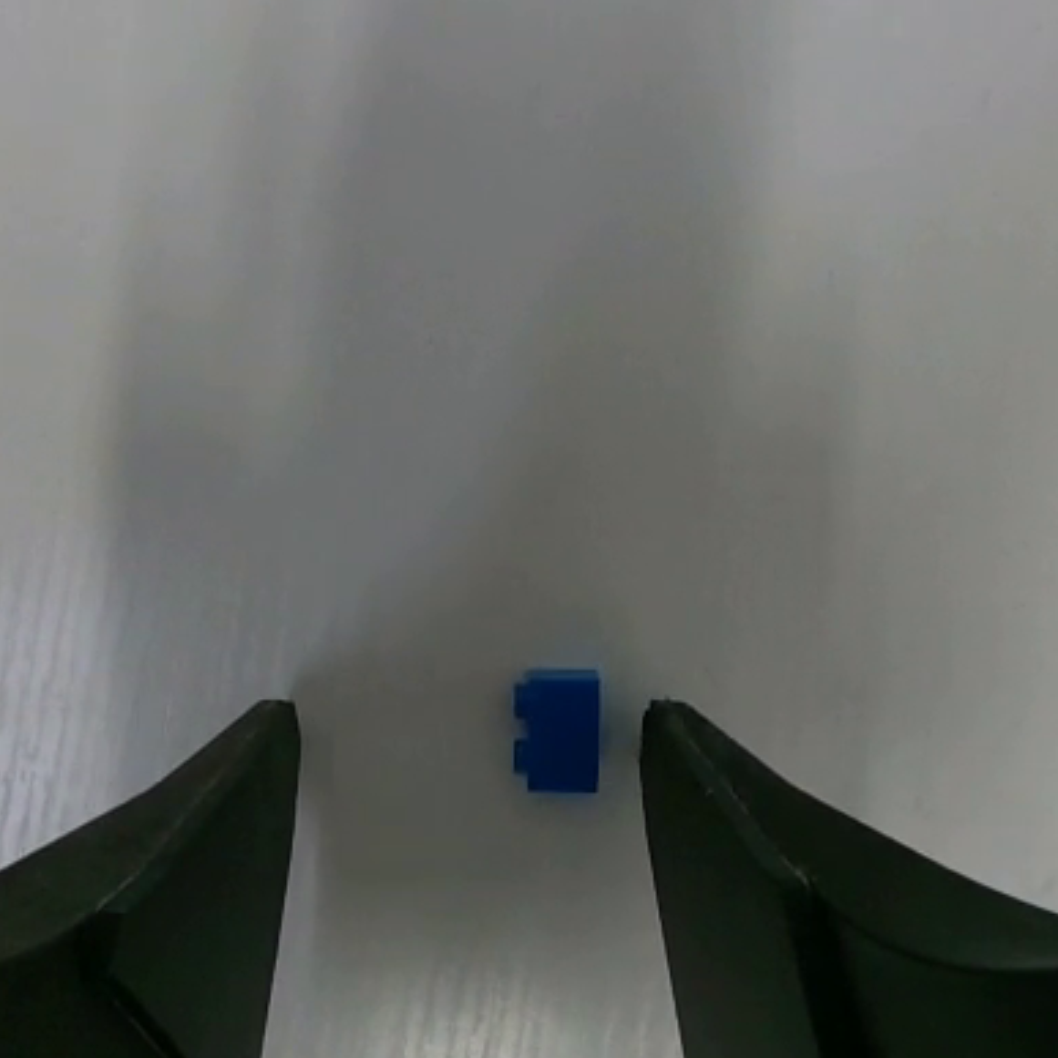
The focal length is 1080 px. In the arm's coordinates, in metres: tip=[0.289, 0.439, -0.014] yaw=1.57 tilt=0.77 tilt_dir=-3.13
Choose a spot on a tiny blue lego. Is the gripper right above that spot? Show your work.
Tiny blue lego: at (556, 698)
Where the gripper would land: (467, 729)
Gap right in the image: about 0.013 m
Gap up in the image: about 0.005 m
Image right, in the arm's axes = (cos(yaw), sin(yaw)) = (cos(1.57), sin(1.57)) = (0.001, 1.000)
Image up, in the arm's axes = (-sin(yaw), cos(yaw)) = (-1.000, 0.001)
Move = gap right * image right + gap up * image up = 0.013 * (0.001, 1.000) + 0.005 * (-1.000, 0.001) = (-0.005, 0.013) m
Target = tip + move = (0.289, 0.439) + (-0.005, 0.013) = (0.284, 0.452) m
Length of the move = sqrt((-0.005)^2 + 0.013^2) = 0.014 m
Lined up (within 0.02 m)? 0.014 < 0.02, so yes
